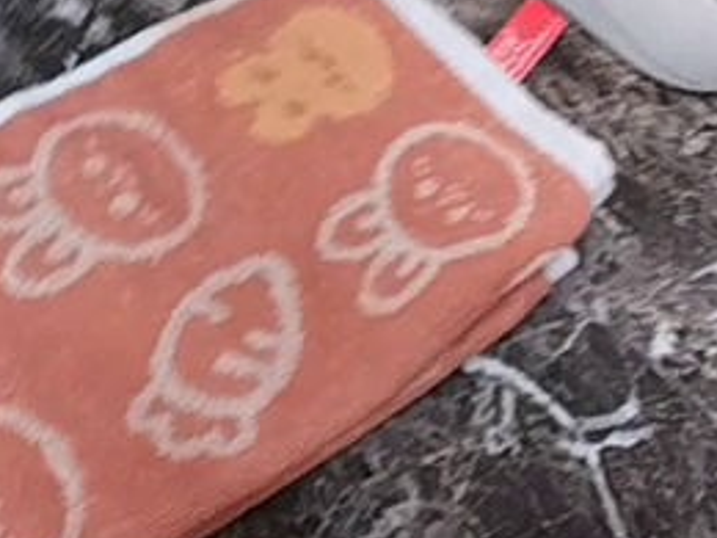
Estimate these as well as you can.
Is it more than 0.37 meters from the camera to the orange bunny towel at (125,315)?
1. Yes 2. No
2.
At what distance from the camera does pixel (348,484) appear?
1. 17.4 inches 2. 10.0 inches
2.
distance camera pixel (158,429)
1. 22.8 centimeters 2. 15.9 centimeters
1.
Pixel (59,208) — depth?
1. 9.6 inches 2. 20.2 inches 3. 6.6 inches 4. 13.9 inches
1.
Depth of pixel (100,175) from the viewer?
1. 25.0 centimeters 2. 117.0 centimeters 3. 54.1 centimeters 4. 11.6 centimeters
1.
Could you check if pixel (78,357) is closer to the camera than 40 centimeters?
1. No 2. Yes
2.
